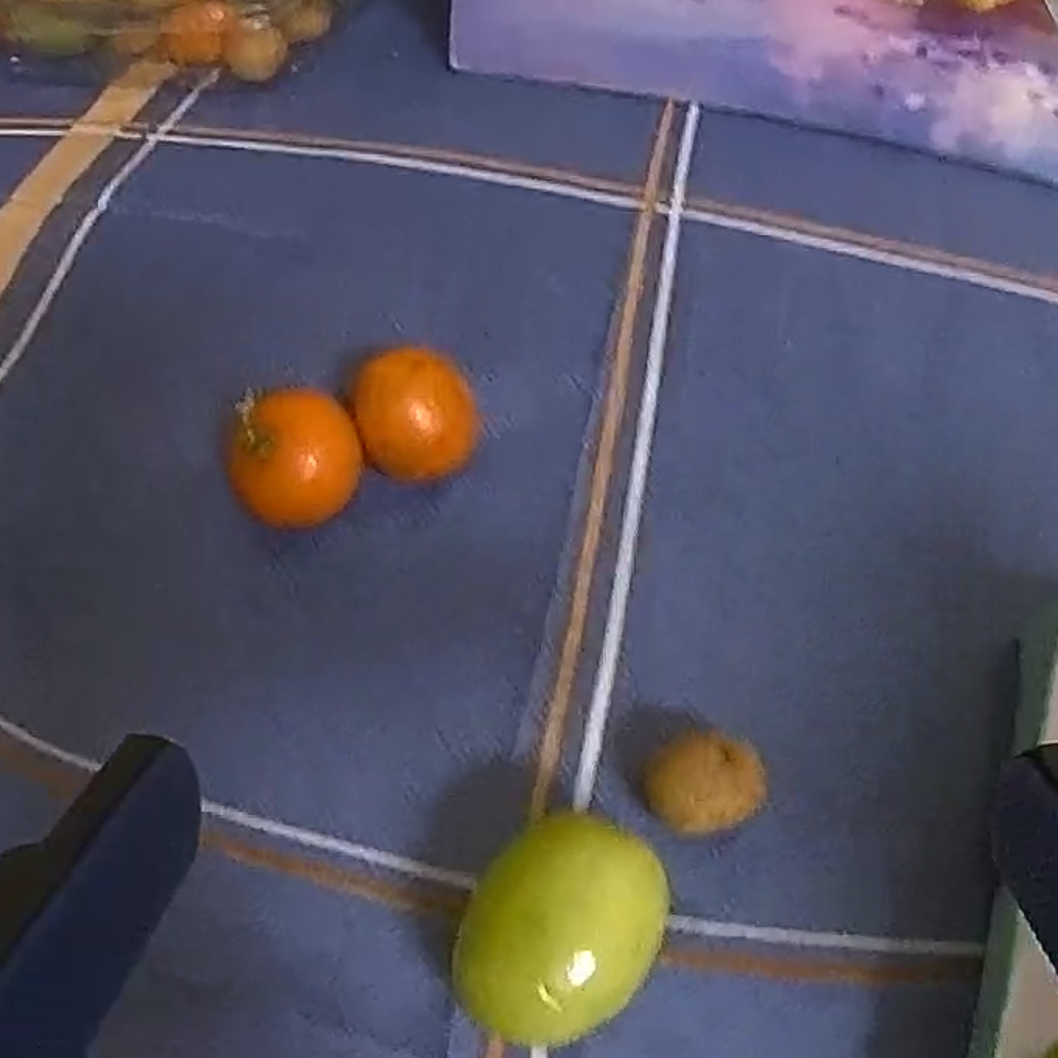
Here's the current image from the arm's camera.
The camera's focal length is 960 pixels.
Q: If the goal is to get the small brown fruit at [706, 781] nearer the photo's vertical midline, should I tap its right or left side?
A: right
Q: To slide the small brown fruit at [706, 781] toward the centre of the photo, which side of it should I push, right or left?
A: right
